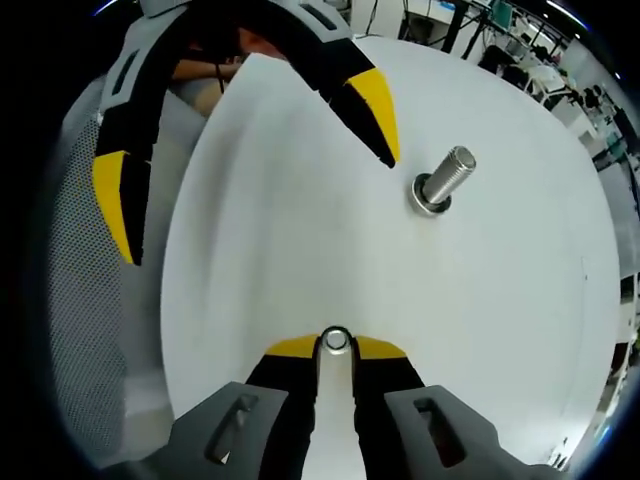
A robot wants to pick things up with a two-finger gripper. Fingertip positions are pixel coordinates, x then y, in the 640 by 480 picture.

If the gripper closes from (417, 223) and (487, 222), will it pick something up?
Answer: No

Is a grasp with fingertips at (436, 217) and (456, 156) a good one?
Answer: Yes

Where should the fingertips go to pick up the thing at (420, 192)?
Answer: [[423, 151], [467, 212]]

